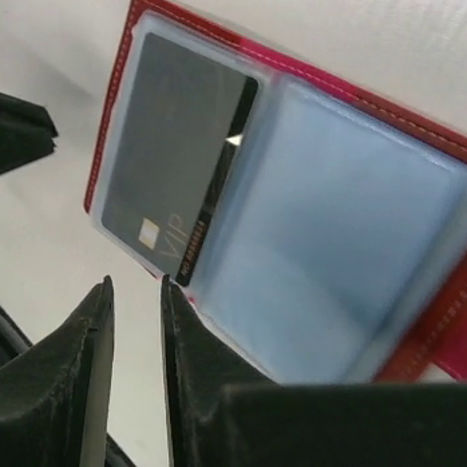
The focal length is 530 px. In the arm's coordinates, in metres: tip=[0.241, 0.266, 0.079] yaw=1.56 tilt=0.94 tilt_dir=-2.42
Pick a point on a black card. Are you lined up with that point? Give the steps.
Black card: pixel (189, 103)
Going straight down, the gripper lands at: (243, 255)
Gap right in the picture ≈ -0.025 m
Gap up in the picture ≈ 0.053 m
Picture right, in the arm's axes = (cos(yaw), sin(yaw)) = (cos(1.56), sin(1.56)) = (0.011, 1.000)
Picture up, in the arm's axes = (-sin(yaw), cos(yaw)) = (-1.000, 0.011)
Move = gap right × picture right + gap up × picture up = -0.025 × (0.011, 1.000) + 0.053 × (-1.000, 0.011) = (-0.053, -0.024) m
New position = tip + move = (0.241, 0.266) + (-0.053, -0.024) = (0.188, 0.242) m
Distance to move = √((-0.053)² + (-0.024)²) = 0.058 m
Lined up (within 0.02 m)? 0.058 ≥ 0.02, so no
